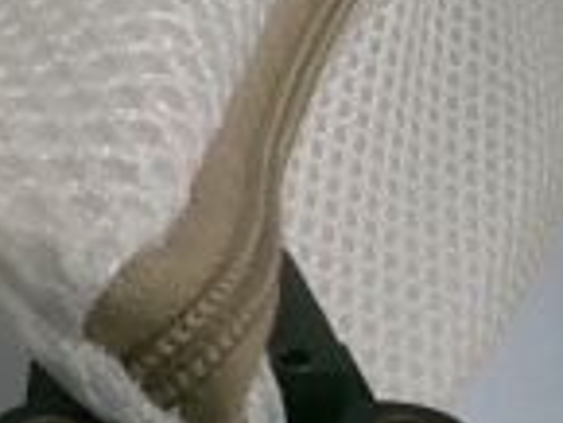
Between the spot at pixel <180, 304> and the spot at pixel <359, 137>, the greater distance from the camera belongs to the spot at pixel <359, 137>.
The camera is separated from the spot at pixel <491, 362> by seventeen centimetres.
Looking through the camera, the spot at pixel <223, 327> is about seven centimetres away.
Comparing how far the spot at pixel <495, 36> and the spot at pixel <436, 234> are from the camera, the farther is the spot at pixel <495, 36>.
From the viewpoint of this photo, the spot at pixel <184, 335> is seven centimetres away.
